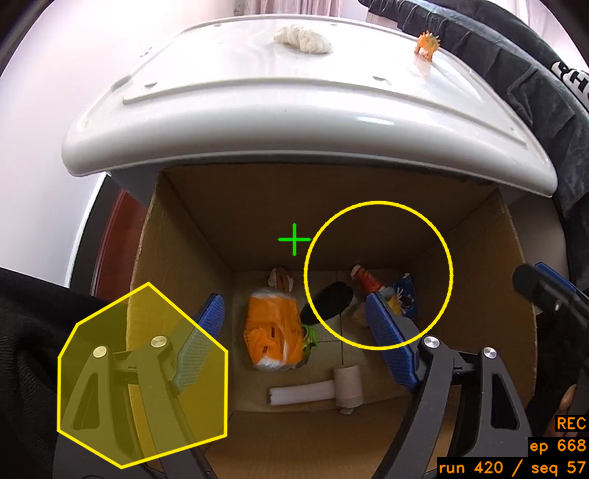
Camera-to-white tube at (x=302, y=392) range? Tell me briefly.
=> 329 mm from the camera.
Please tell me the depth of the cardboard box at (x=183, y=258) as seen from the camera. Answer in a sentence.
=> It's 209 mm away.
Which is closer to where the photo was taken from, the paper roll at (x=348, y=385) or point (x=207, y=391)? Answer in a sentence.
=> I'd say point (x=207, y=391).
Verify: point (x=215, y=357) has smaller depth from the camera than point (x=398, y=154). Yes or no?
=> no
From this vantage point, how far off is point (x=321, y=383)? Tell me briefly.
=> Looks like 341 mm.
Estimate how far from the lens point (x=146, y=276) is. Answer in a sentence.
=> I'd say 138 mm.
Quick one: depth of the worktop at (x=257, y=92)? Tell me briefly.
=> Somewhere near 135 mm.
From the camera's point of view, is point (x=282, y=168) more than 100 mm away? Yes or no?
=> yes
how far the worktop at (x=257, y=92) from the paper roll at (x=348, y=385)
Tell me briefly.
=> Best guess: 409 mm.
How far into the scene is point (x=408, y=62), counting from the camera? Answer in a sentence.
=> Its depth is about 211 mm.
